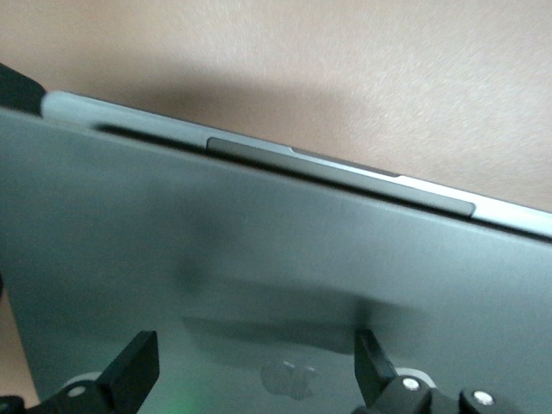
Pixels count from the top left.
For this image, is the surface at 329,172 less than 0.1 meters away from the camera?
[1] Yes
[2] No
2
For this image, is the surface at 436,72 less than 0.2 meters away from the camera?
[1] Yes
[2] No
1
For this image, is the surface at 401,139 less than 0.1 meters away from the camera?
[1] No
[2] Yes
1
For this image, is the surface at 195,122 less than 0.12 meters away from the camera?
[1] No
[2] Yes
1
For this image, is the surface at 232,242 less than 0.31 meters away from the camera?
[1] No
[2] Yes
2
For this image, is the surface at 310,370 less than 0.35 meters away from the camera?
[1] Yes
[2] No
1
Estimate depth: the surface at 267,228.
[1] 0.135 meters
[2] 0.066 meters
1
